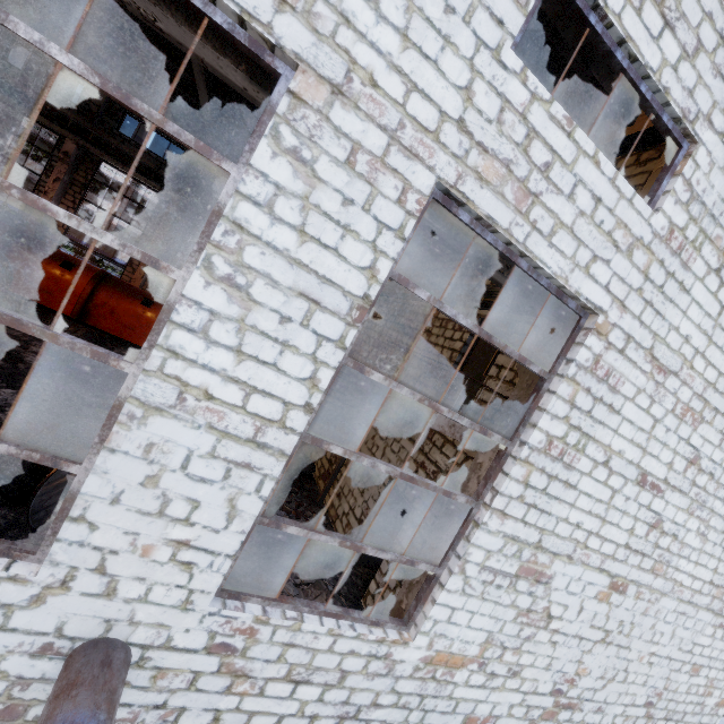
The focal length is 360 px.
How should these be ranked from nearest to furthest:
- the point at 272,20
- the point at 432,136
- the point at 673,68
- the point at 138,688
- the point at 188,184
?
the point at 272,20 → the point at 432,136 → the point at 138,688 → the point at 673,68 → the point at 188,184

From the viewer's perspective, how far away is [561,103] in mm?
7242

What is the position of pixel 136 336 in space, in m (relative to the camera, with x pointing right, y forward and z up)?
(-9.52, 15.27, 1.07)

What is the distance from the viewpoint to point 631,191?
4.53 metres

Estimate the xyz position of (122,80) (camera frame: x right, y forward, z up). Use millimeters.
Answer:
(-11112, 16812, 13056)

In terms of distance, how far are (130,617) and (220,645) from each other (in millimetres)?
1040

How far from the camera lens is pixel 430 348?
9.52 meters

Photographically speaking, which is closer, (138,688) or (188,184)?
(138,688)

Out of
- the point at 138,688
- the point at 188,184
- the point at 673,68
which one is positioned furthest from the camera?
the point at 188,184

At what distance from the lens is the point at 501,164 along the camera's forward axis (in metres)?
3.89

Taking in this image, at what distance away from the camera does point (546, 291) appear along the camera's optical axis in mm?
4715

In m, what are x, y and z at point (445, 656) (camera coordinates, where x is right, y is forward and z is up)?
(1.22, 5.30, -4.32)

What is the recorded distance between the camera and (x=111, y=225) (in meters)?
33.6

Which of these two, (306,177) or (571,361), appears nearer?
(306,177)

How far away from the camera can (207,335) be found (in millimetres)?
3330

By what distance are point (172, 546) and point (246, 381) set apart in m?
1.85

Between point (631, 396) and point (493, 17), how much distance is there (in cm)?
507

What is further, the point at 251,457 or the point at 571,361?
the point at 571,361

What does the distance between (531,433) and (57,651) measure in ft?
18.8

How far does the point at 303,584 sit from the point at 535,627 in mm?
4152

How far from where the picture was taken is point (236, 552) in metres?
3.89

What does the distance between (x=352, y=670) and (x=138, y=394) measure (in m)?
4.50

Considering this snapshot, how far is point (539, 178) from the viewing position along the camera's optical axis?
4.07 meters
